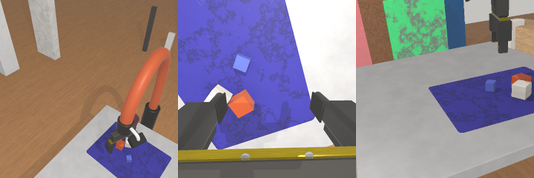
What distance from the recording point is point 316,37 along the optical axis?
0.738 feet

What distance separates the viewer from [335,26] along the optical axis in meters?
0.220

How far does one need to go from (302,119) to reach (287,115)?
0.040m

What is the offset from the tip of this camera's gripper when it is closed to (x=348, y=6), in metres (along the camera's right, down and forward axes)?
(0.138, -0.157, 0.063)

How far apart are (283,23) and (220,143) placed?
1.007ft

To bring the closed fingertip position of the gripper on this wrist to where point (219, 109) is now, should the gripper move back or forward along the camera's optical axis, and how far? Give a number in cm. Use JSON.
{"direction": "back", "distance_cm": 2.8}

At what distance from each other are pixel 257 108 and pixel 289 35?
16.4 centimetres

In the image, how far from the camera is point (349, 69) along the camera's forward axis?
25.1 cm

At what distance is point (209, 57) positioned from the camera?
0.228m

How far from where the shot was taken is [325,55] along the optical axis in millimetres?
238

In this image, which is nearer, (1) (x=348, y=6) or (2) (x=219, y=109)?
(2) (x=219, y=109)

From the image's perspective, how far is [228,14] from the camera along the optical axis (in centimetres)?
20.4

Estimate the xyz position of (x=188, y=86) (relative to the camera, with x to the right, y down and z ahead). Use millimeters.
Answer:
(-161, -6, 246)

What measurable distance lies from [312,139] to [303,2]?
0.304m

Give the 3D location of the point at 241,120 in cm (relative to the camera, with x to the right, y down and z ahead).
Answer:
(-6.0, 7.4, 28.3)

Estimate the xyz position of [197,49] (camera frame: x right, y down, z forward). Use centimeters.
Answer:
(-12.8, -7.3, 22.1)

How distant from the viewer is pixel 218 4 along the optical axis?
198 millimetres

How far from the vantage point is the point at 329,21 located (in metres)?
0.216

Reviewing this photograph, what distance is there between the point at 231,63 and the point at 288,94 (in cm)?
13.5

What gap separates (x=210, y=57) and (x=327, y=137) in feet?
1.101

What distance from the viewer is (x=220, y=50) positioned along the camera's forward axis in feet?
0.736
